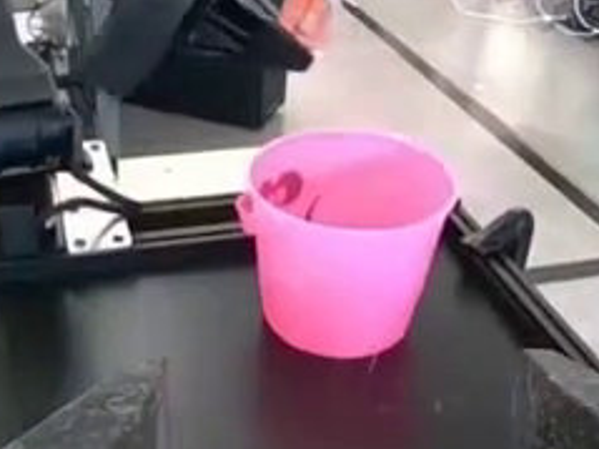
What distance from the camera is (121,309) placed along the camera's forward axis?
609 millimetres

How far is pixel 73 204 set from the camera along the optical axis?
653 millimetres

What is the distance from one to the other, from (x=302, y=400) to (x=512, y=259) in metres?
0.242

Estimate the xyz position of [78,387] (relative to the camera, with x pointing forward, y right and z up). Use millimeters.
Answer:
(535, -149, -110)

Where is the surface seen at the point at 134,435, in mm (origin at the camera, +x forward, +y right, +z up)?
(82, -17, -22)

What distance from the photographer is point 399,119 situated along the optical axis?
114.89 inches

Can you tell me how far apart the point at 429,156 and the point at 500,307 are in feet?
0.457

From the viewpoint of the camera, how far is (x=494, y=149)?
276.5 centimetres

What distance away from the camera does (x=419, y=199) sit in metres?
0.595

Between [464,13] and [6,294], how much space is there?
3697 mm

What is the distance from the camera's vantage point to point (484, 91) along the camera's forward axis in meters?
3.194

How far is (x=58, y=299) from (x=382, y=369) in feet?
0.819

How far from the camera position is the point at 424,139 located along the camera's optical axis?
9.222ft

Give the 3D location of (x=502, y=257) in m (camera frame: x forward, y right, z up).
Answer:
(0.676, 0.165, -0.027)

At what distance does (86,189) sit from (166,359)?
195 mm

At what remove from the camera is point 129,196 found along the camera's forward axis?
2.379ft

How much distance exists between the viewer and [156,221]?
689 millimetres

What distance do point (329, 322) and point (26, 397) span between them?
0.684 feet
